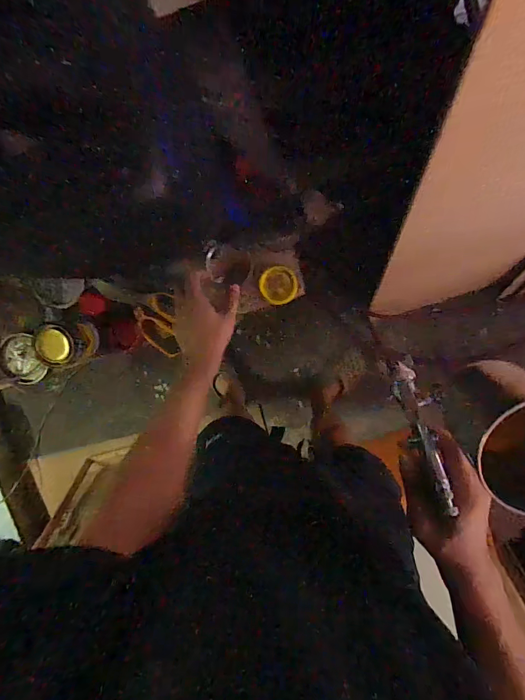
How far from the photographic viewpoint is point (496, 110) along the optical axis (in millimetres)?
523

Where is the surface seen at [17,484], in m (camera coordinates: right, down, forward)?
(-0.902, 0.496, 1.402)

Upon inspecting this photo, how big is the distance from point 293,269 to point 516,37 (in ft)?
1.320

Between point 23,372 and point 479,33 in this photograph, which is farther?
point 23,372

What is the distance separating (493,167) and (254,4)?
0.392 meters

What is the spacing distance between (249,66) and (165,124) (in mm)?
141

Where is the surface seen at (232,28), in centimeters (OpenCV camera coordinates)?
(-3.9, -42.3, 50.1)

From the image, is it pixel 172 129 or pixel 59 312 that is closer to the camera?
pixel 172 129

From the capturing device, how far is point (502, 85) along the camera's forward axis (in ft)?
1.668

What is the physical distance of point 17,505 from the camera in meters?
1.404

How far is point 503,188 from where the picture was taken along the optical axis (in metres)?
0.547

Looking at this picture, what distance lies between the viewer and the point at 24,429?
1.445 metres

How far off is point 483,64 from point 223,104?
1.180 feet

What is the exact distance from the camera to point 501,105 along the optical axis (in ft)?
1.697

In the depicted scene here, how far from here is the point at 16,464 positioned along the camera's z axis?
1445mm

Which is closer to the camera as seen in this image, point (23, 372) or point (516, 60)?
point (516, 60)

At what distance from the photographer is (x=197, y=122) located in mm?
560

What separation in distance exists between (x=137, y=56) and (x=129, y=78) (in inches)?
1.14

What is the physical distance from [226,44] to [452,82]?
0.315 metres

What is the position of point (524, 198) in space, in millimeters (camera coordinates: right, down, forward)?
(363, -209, 527)

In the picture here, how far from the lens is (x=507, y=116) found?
0.515 metres
